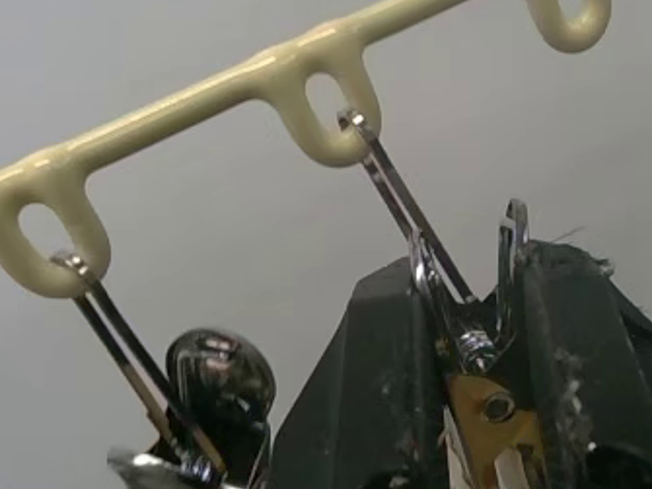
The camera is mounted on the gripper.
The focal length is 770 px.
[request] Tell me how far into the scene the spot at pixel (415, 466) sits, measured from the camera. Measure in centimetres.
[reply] I'd say 6.6 centimetres.
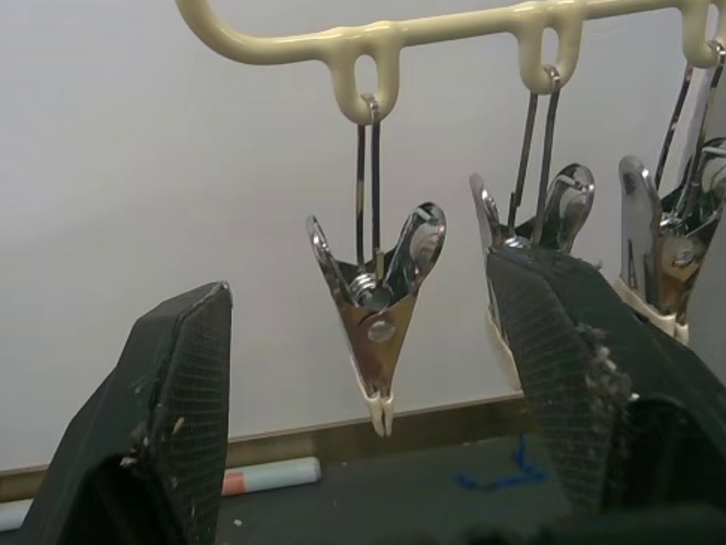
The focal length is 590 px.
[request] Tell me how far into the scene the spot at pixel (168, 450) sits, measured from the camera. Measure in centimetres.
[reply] I'd say 6.7 centimetres.
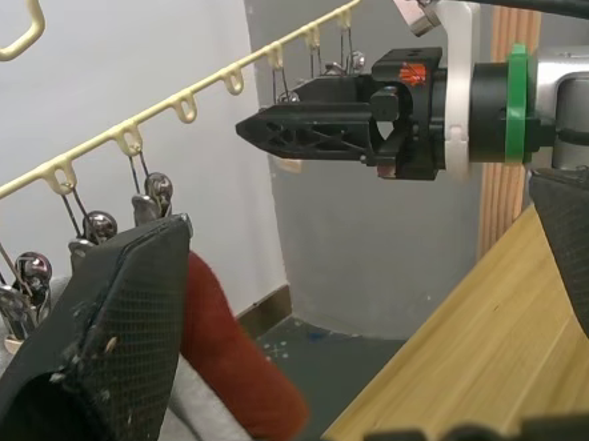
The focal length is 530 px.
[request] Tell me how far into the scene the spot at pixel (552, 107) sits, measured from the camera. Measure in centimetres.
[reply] I'd say 21.5 centimetres.
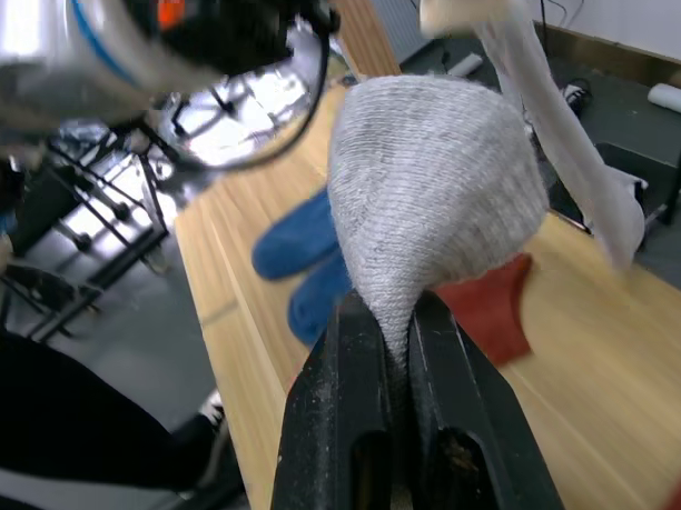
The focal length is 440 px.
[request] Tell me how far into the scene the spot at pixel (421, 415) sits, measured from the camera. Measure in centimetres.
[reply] I'd say 6.4 centimetres.
